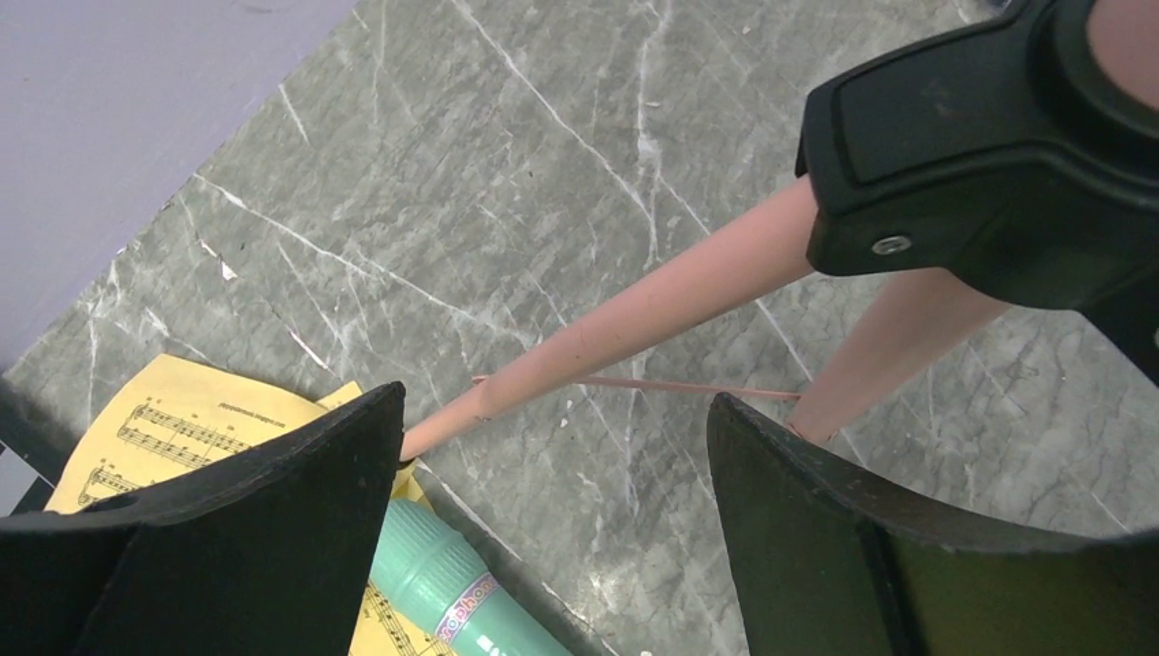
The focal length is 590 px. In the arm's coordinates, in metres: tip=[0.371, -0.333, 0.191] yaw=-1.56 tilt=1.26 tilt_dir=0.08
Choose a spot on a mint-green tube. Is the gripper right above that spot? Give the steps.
Mint-green tube: at (432, 577)
Going straight down, the gripper lands at: (633, 481)
Offset right in the picture ≈ -0.091 m
Offset up in the picture ≈ -0.047 m
Picture right, in the arm's axes = (cos(yaw), sin(yaw)) = (cos(-1.56), sin(-1.56)) = (0.011, -1.000)
Picture up, in the arm's axes = (-sin(yaw), cos(yaw)) = (1.000, 0.011)
Move = offset right · picture right + offset up · picture up = -0.091 · (0.011, -1.000) + (-0.047) · (1.000, 0.011) = (-0.048, 0.090) m
Target = tip + move = (0.371, -0.333) + (-0.048, 0.090) = (0.323, -0.243) m
Distance to move = √((-0.048)² + 0.090²) = 0.102 m
Lined up (within 0.02 m)? 0.102 ≥ 0.02, so no
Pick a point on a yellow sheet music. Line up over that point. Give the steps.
Yellow sheet music: at (190, 413)
Going straight down, the gripper lands at: (633, 481)
Offset right in the picture ≈ -0.265 m
Offset up in the picture ≈ 0.041 m
Picture right, in the arm's axes = (cos(yaw), sin(yaw)) = (cos(-1.56), sin(-1.56)) = (0.011, -1.000)
Picture up, in the arm's axes = (-sin(yaw), cos(yaw)) = (1.000, 0.011)
Move = offset right · picture right + offset up · picture up = -0.265 · (0.011, -1.000) + 0.041 · (1.000, 0.011) = (0.038, 0.265) m
Target = tip + move = (0.371, -0.333) + (0.038, 0.265) = (0.409, -0.068) m
Distance to move = √(0.038² + 0.265²) = 0.268 m
Lined up already (within 0.02 m)? 0.268 ≥ 0.02, so no
